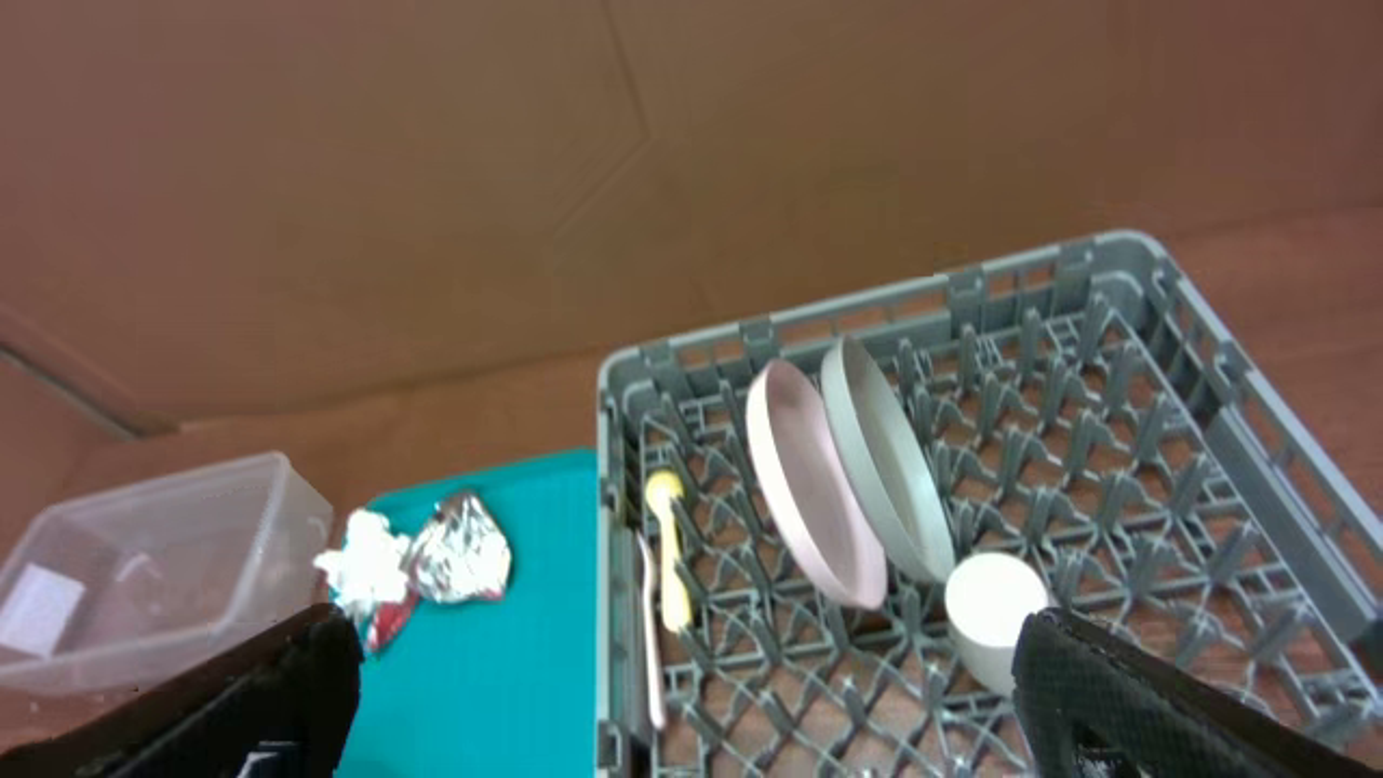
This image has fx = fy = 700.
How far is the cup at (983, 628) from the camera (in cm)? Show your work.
True size: about 7.9 cm
Edges: (966, 669), (1014, 555)
Size in the image = sqrt((1014 - 966)^2 + (669 - 555)^2) = 124 px
Distance = focal length * true size / size in the image = 700 * 7.9 / 124 = 44.6 cm
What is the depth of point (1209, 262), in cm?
65.6
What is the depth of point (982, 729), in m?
0.45
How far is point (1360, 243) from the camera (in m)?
0.62
